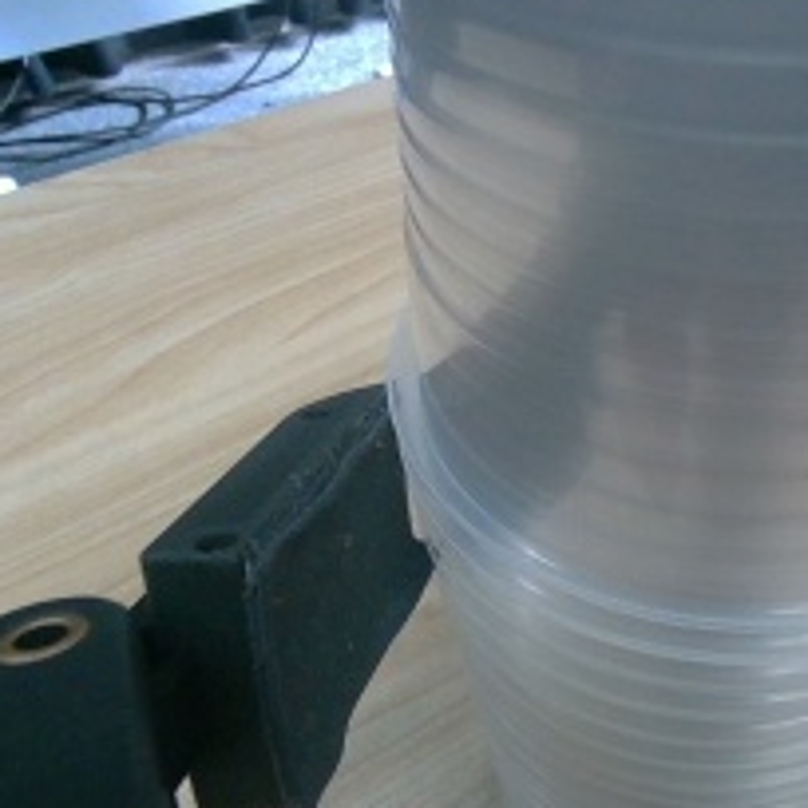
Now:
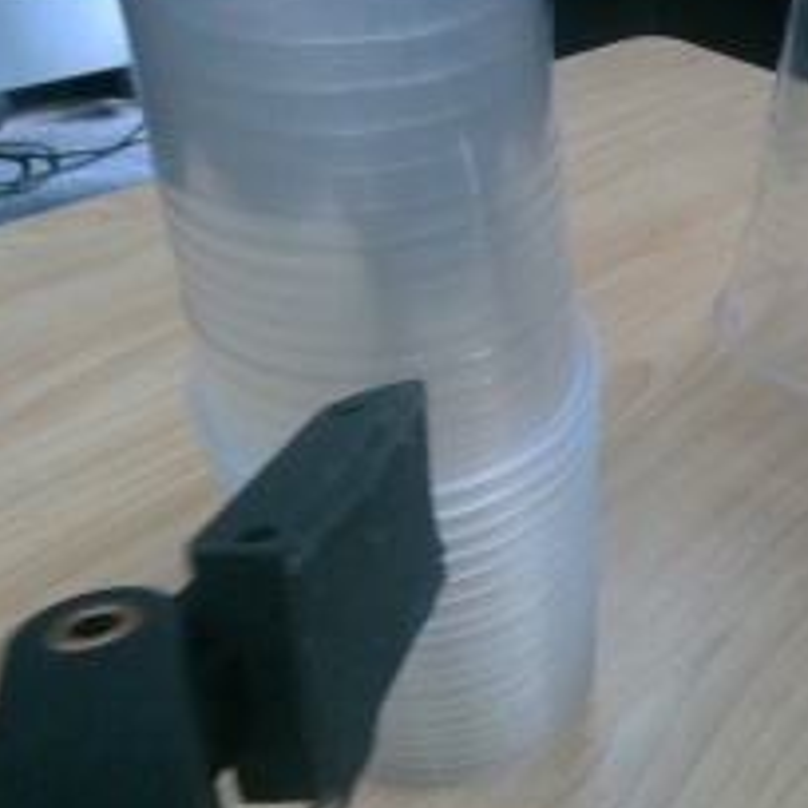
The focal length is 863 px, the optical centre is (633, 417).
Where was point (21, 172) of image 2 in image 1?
[138, 116]
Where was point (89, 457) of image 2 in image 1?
[202, 441]
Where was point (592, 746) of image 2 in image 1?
out of view
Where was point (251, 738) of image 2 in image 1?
on the gripper
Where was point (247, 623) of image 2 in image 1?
on the gripper
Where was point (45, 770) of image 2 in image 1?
on the gripper
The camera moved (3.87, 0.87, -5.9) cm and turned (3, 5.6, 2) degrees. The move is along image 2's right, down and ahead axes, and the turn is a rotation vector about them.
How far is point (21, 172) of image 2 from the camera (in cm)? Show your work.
Same point in image 1: (138, 116)
Lens distortion: small
With the camera's turn undone = (138, 116) rotated by (-3, -5.6, -2) degrees = (18, 168)
Disparity in y = 168 - 172 = -4 px, too small to triangulate
Estimated depth ≈ 162.1 cm
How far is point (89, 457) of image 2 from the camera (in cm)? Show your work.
Same point in image 1: (202, 441)
Lens distortion: small
With the camera's turn undone = (202, 441) rotated by (-3, -5.6, -2) degrees = (91, 506)
Disparity in y = 506 - 457 = 49 px
Pixels from centre = 506 - 417 = 89 px
Depth = (focal length × move down - pixels from centre × move ahead) / disparity = (863 × 0.87 - 89 × (-5.9)) / 49 = (750.81 - (-525.1)) / 49 = 1275.91 / 49 = 26.0 cm
